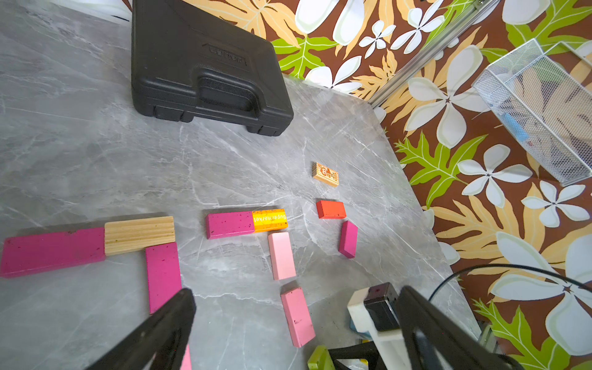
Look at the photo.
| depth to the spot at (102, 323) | 187 mm |
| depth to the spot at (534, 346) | 506 mm |
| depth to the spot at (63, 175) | 214 mm |
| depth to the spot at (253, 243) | 297 mm |
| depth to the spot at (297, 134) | 454 mm |
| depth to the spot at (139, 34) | 259 mm |
